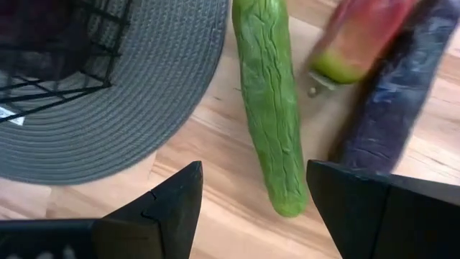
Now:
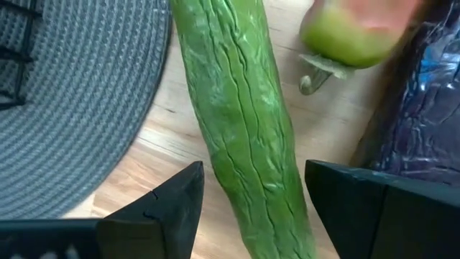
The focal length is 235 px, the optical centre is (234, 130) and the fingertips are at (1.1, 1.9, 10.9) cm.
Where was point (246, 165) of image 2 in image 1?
[274, 137]
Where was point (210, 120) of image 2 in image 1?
[255, 110]
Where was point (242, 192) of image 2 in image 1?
[269, 153]
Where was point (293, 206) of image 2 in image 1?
[298, 163]
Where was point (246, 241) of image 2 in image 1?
[267, 183]
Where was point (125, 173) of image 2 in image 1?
[182, 140]
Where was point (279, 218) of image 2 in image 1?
[289, 168]
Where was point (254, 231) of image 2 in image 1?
[273, 177]
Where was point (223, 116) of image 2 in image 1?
[263, 108]
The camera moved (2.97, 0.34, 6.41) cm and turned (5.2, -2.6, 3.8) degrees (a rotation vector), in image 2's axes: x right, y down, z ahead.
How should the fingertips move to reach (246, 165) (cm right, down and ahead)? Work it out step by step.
Match in image 1: (274, 137)
Lens distortion: small
Without the rotation = (274, 137) rotated by (-5.2, 2.6, -3.8) degrees = (286, 156)
Shift in x = 286 - 246 = 40 px
Pixels from centre = 286 - 234 = 52 px
Depth = (focal length · move right - pixels from centre · move ahead) / shift = (235 · 2.97 - 52 · 6.41) / 40 = (697.95 - 333.32) / 40 = 364.63 / 40 = 9.1 cm
Right of the camera = (x - centre x) · depth / focal length = (246 - 234) · 9.1 / 235 = 0.5 cm
Down from the camera = (y - centre y) · depth / focal length = (165 - 130) · 9.1 / 235 = 1.4 cm
From the fingertips = (right, down, depth) - fingertips = (0.5, 1.4, 9.1) - (1.1, 1.9, 10.9) = (-0.6, -0.5, -1.8) cm
Between the fingers? maybe
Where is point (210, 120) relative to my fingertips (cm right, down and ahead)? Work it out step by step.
Match in image 1: (255, 110)
Lens distortion: small
Without the rotation = (255, 110) rotated by (-5.2, 2.6, -3.8) degrees = (265, 130)
Shift in x = 265 - 210 = 55 px
Pixels from centre = 265 - 234 = 31 px
Depth = (focal length · move right - pixels from centre · move ahead) / shift = (235 · 2.97 - 31 · 6.41) / 55 = (697.95 - 198.71) / 55 = 499.24 / 55 = 9.1 cm
Right of the camera = (x - centre x) · depth / focal length = (210 - 234) · 9.1 / 235 = -0.9 cm
Down from the camera = (y - centre y) · depth / focal length = (120 - 130) · 9.1 / 235 = -0.4 cm
From the fingertips = (right, down, depth) - fingertips = (-0.9, -0.4, 9.1) - (1.1, 1.9, 10.9) = (-2.0, -2.3, -1.8) cm
Between the fingers? no
